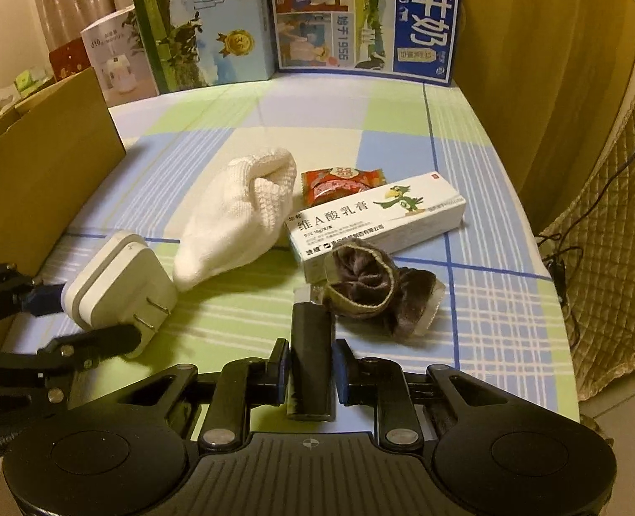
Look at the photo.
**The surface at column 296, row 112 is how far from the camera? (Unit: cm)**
I'd say 35.1 centimeters.

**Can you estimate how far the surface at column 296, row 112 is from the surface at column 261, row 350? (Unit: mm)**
It comes to 291 millimeters.

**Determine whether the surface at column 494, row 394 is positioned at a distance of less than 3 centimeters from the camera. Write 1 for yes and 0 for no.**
0

